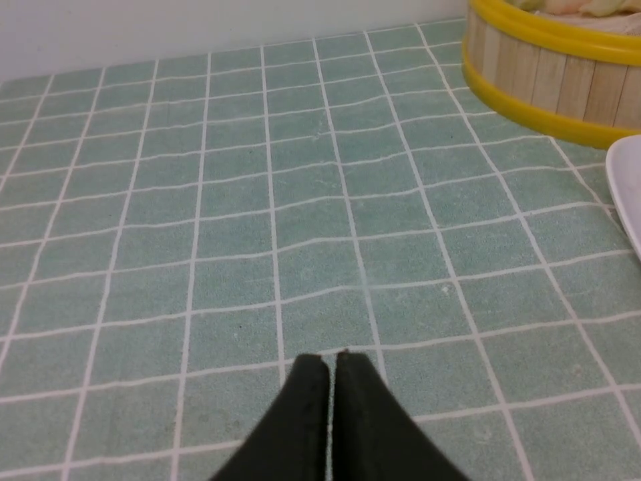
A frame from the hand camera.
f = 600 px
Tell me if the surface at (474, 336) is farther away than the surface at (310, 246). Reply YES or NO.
NO
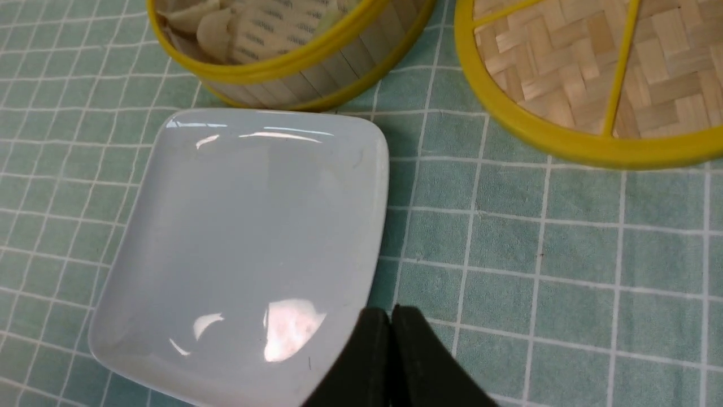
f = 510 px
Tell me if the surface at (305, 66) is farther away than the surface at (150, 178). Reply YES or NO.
NO
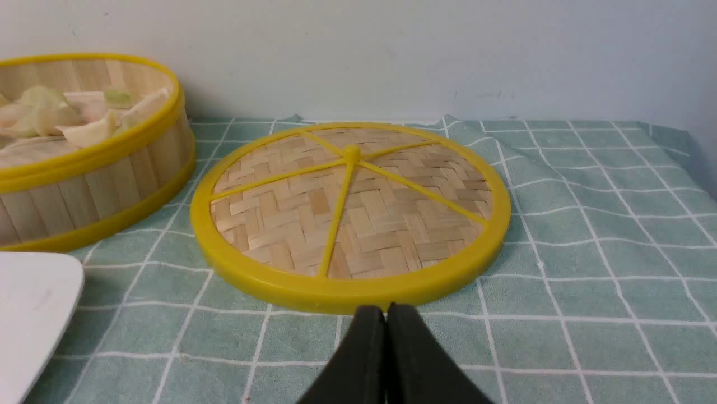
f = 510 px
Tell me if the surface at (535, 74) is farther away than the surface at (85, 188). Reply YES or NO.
YES
